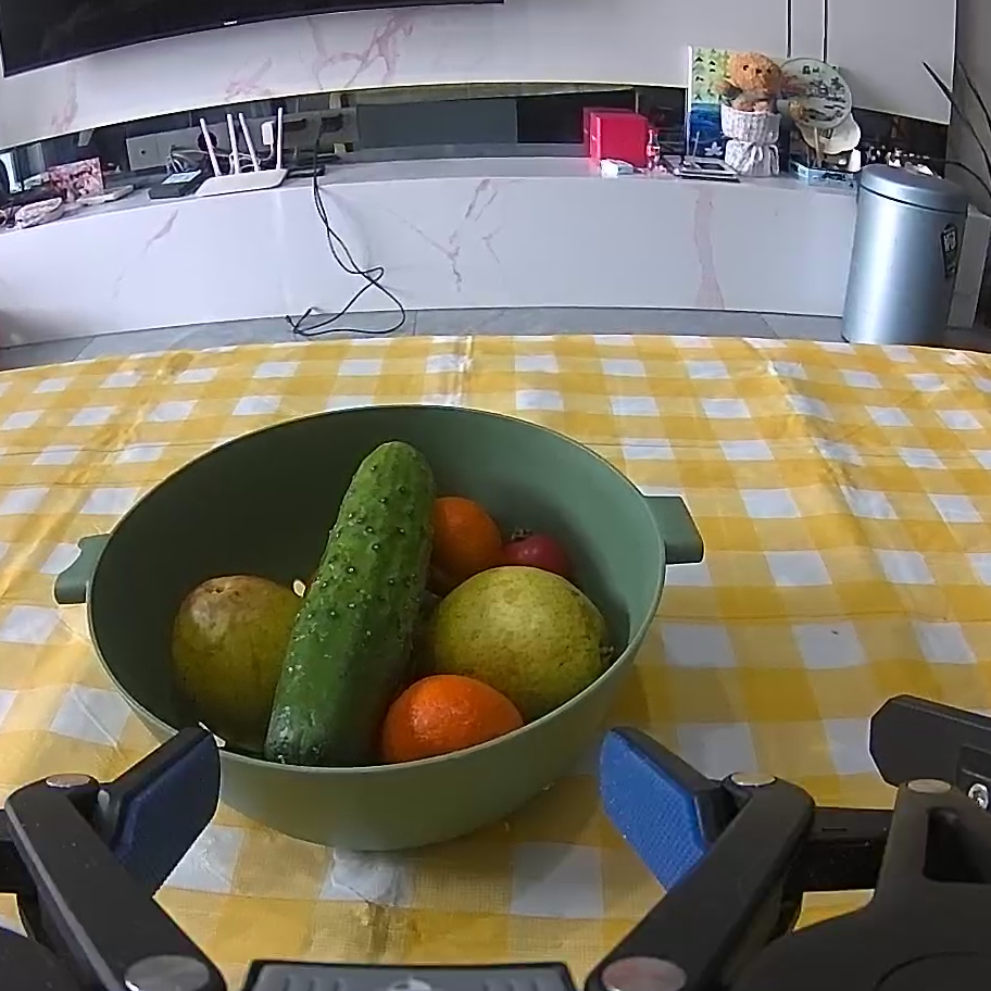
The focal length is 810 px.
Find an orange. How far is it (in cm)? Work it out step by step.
Pixel: (437, 713)
Edges: (382, 727), (507, 699)
Size in pixels = sqrt((507 - 382)**2 + (727 - 699)**2) = 128 px
Actual size ~ 3.8 cm
Distance from the camera = focal length * actual size / size in pixels = 810 * 3.8 / 128 = 24.0 cm
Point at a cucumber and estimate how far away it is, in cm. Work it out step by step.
Pixel: (352, 639)
Edges: (308, 590), (416, 626)
Size in pixels = sqrt((416 - 308)**2 + (626 - 590)**2) = 114 px
Actual size ~ 3.7 cm
Distance from the camera = focal length * actual size / size in pixels = 810 * 3.7 / 114 = 26.3 cm
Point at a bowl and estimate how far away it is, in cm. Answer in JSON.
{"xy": [255, 506], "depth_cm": 34.3}
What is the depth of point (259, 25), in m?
1.577
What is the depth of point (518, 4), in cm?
152.4
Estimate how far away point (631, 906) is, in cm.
23.8
